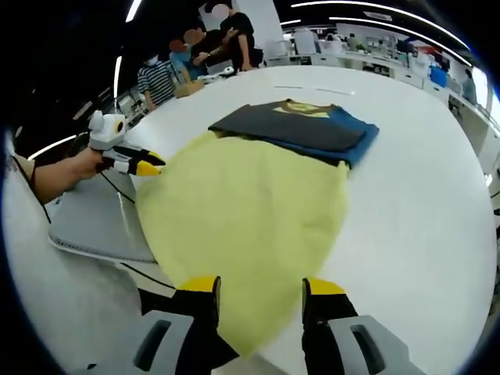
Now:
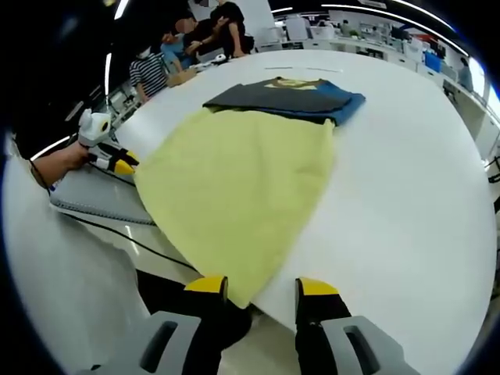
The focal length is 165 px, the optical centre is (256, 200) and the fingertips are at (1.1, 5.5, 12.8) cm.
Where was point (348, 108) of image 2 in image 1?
[362, 145]
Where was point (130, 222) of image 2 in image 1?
[131, 260]
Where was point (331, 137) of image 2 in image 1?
[345, 183]
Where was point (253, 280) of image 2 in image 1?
[256, 333]
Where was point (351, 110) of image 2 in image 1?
[364, 147]
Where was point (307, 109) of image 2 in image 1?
[319, 146]
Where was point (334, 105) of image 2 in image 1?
[348, 143]
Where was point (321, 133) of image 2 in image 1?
[334, 179]
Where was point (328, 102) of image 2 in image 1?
[342, 137]
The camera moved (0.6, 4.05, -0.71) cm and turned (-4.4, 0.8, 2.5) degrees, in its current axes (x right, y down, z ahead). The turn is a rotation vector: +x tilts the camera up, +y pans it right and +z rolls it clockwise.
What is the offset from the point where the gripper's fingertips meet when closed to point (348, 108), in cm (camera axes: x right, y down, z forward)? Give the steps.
Match in image 1: (362, 145)
Lens distortion: too large to triangulate
Depth ≈ 20.2 cm
Right of the camera ≈ 14.5 cm
Down from the camera ≈ -14.4 cm
Offset = (right, down, depth) - fingertips = (14.5, -14.4, 20.2) - (1.1, 5.5, 12.8) = (13.4, -19.9, 7.4) cm
Would closing now pinch that exact spot? no
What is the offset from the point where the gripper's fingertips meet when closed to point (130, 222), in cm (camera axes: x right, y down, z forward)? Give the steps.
Match in image 1: (131, 260)
Lens distortion: too large to triangulate
Depth ≈ 16.0 cm
Right of the camera ≈ -15.7 cm
Down from the camera ≈ 2.7 cm
Offset = (right, down, depth) - fingertips = (-15.7, 2.7, 16.0) - (1.1, 5.5, 12.8) = (-16.8, -2.8, 3.2) cm
Would closing now pinch that exact spot? no
